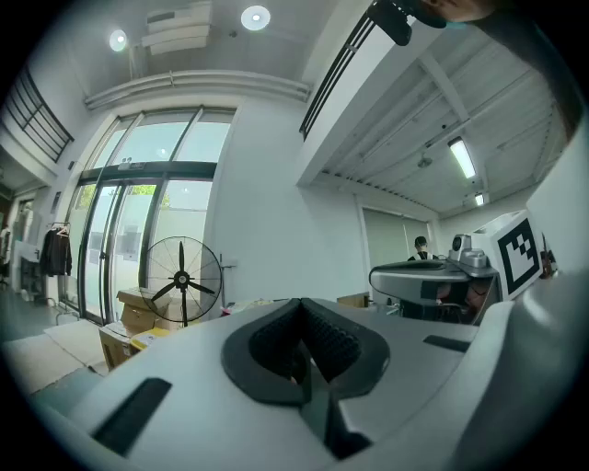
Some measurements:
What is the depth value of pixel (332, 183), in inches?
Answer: 88.4 inches.
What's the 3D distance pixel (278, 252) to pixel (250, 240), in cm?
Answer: 36.8 centimeters.
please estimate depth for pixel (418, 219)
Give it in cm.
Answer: 357.2 centimeters.
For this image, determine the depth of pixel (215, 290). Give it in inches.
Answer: 48.5 inches.
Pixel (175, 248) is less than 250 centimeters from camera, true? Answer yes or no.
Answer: Yes.
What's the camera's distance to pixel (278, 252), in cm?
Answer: 171.2 centimeters.
